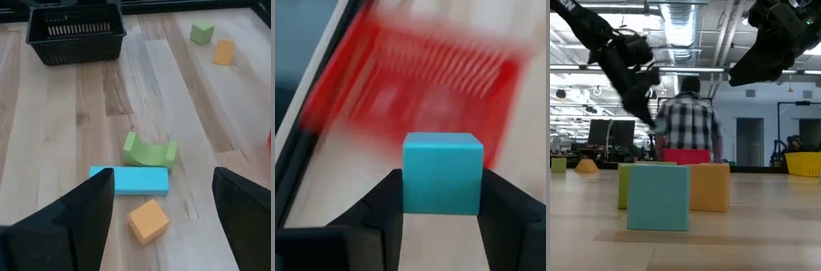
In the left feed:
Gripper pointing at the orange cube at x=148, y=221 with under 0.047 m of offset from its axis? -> No.
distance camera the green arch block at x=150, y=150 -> ~0.304 m.
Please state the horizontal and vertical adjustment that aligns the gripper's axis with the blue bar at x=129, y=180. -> 0.025 m left, then 0.083 m down.
